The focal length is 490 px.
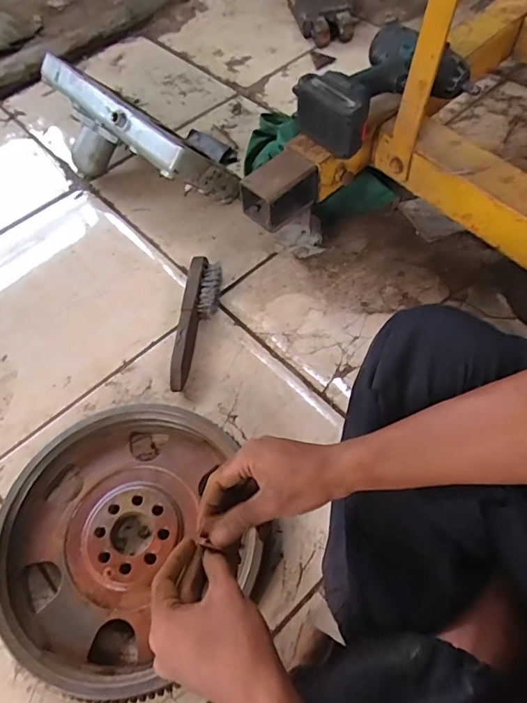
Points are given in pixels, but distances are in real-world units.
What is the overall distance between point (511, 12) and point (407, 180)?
0.419 metres

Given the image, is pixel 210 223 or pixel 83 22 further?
pixel 83 22

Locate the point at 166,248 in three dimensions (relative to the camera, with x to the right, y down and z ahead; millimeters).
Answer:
(-171, -181, 855)

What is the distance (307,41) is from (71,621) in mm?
1208

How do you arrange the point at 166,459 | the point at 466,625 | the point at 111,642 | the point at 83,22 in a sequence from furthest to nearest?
the point at 83,22 → the point at 166,459 → the point at 111,642 → the point at 466,625

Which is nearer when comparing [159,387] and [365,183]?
[159,387]

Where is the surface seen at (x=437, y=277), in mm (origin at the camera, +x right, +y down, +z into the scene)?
(283, -121, 792)

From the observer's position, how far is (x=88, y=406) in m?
0.698

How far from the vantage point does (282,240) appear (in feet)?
2.557

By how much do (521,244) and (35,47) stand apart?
1.152 m

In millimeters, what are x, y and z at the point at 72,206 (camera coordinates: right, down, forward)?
(-359, -271, 911)

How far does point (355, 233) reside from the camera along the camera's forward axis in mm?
836

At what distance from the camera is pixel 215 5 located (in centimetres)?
123.4

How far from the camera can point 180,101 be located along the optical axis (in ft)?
3.524

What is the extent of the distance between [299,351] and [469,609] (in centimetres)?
40.1

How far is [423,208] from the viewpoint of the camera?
33.35 inches

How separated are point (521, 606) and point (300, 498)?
0.688 feet

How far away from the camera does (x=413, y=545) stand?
43.8cm

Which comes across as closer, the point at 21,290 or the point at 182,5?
the point at 21,290

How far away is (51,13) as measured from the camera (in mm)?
1226

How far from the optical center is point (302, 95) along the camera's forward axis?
667 mm

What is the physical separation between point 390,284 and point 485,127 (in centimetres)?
44.5

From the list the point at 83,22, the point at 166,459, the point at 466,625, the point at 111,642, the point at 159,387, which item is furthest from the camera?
the point at 83,22
